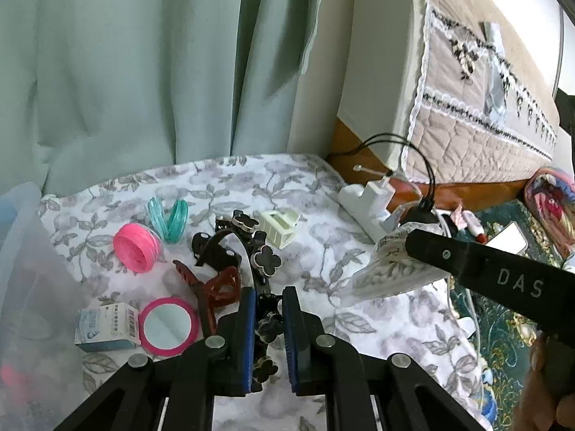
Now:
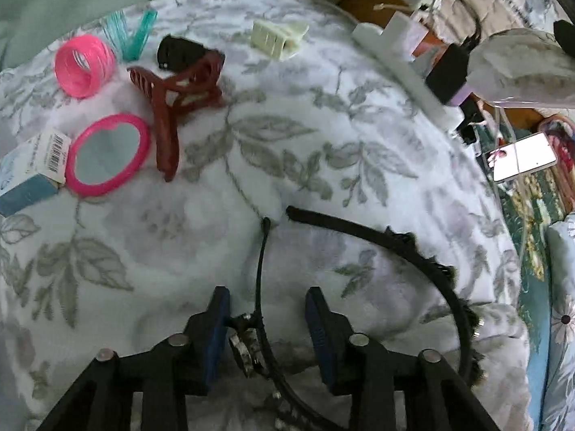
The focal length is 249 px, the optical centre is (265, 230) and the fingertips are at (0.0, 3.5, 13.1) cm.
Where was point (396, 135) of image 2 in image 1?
[364, 300]
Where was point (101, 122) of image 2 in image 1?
[159, 302]
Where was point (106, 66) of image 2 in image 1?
[155, 254]
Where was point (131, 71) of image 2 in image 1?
[176, 265]
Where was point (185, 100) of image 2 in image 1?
[217, 296]
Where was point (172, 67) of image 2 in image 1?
[204, 261]
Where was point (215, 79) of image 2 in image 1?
[237, 281]
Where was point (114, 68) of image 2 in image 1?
[160, 252]
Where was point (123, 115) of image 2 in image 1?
[174, 298]
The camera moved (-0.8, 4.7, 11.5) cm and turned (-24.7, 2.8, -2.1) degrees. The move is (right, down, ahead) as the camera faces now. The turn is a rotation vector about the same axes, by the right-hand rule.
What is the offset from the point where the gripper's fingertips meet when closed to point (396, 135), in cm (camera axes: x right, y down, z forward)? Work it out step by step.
Match in image 1: (364, 300)
Lens distortion: too large to triangulate
Estimated depth: about 18.3 cm
Right of the camera: about 11.4 cm
Down from the camera: about -8.2 cm
Offset = (right, down, depth) - fingertips = (11.4, -8.2, 18.3) - (0.0, 3.5, 13.1) = (11.4, -11.7, 5.2) cm
Between the fingers? no
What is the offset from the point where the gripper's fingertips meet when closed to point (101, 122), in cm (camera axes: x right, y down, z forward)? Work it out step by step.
Match in image 1: (159, 302)
Lens distortion: too large to triangulate
Estimated depth: about 15.2 cm
Right of the camera: about -13.0 cm
Down from the camera: about -8.5 cm
Offset = (right, down, depth) - fingertips = (-13.0, -8.5, 15.2) - (0.0, 3.5, 13.1) = (-13.0, -12.0, 2.1) cm
Between the fingers? no
